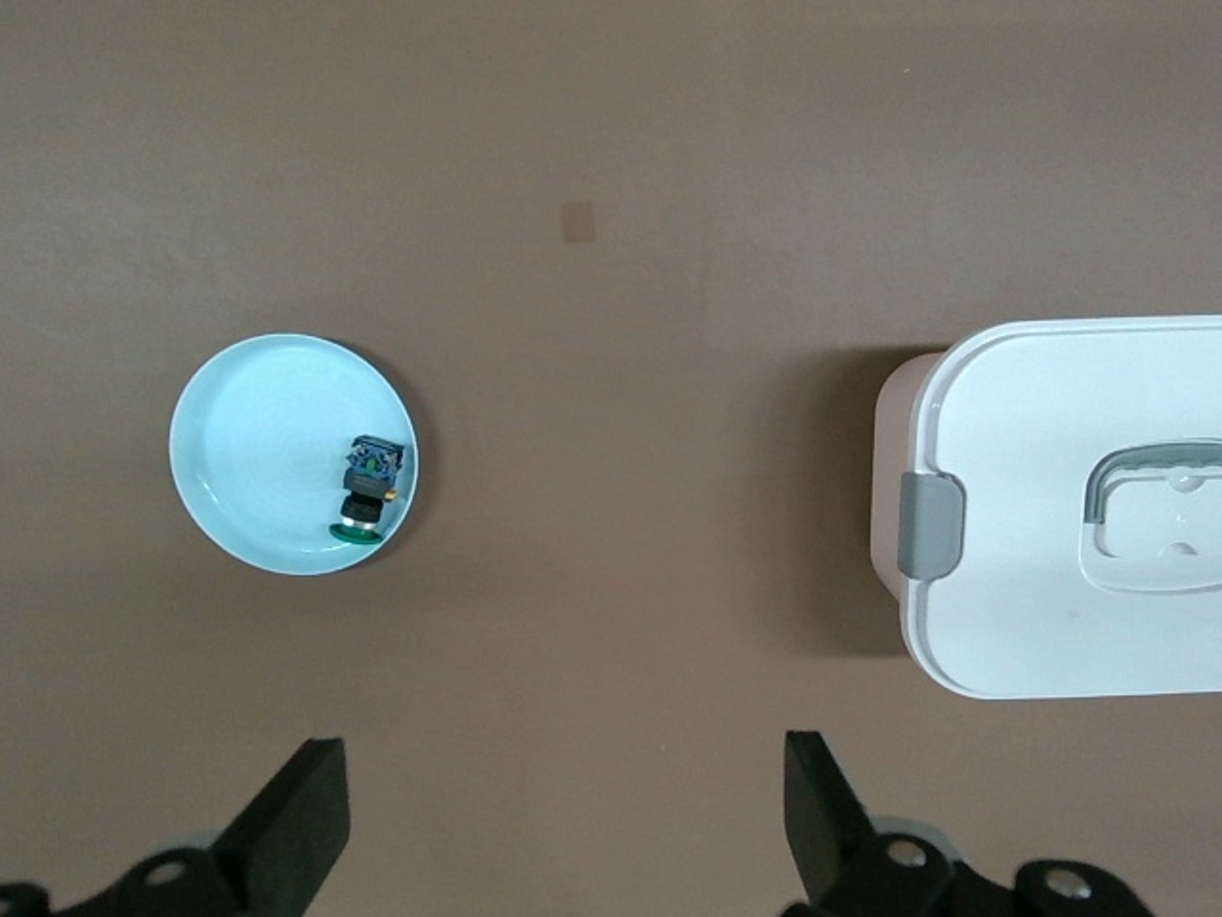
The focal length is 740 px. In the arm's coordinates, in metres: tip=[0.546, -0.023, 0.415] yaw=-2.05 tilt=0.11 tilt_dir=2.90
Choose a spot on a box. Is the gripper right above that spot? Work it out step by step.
Box: at (1070, 516)
Spot straight below the gripper: (589, 440)
Error right in the image ≈ 0.294 m
Error up in the image ≈ -0.032 m
Image right, in the arm's axes = (cos(yaw), sin(yaw)) = (cos(-2.05), sin(-2.05)) = (-0.461, -0.887)
Image up, in the arm's axes = (-sin(yaw), cos(yaw)) = (0.887, -0.461)
Move = error right × image right + error up × image up = 0.294 × (-0.461, -0.887) + (-0.032) × (0.887, -0.461) = (-0.164, -0.246) m
Goal = tip + move = (0.546, -0.023) + (-0.164, -0.246) = (0.382, -0.269) m
Length of the move = √((-0.164)² + (-0.246)²) = 0.296 m
Lined up (within 0.02 m)? 0.296 ≥ 0.02, so no
